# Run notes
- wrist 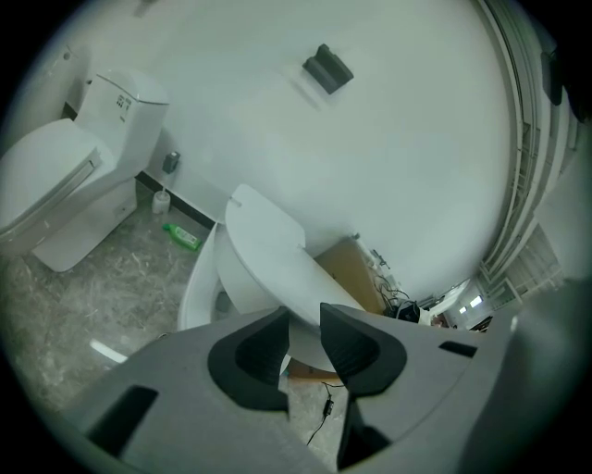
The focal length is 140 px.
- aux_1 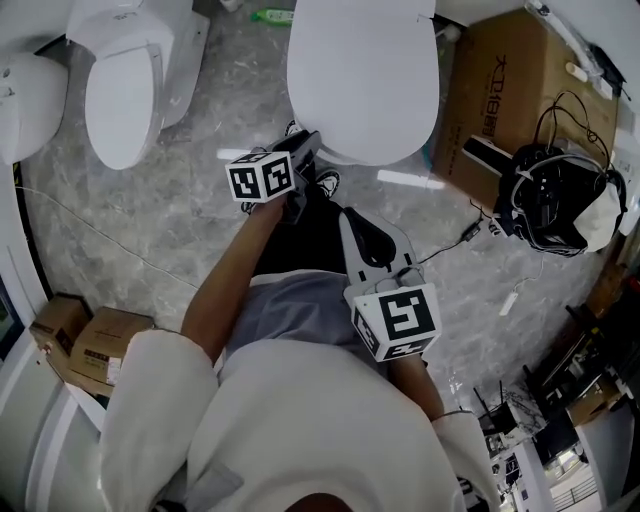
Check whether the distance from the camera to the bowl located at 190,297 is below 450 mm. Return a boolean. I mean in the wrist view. True
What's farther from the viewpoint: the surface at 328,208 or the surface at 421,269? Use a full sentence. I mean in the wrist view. Of the pair the surface at 328,208 and the surface at 421,269, the one farther out is the surface at 421,269.
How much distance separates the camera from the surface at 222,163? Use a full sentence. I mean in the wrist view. The distance from the camera to the surface at 222,163 comes out to 586 mm.
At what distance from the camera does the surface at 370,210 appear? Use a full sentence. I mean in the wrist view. Seen from the camera, the surface at 370,210 lies at a depth of 817 mm.
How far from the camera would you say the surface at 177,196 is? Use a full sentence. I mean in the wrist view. From where the picture was taken, the surface at 177,196 is about 665 mm away.
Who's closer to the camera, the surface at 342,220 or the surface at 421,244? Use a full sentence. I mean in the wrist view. The surface at 342,220 and the surface at 421,244 differ in depth, and the closer of them is the surface at 342,220.
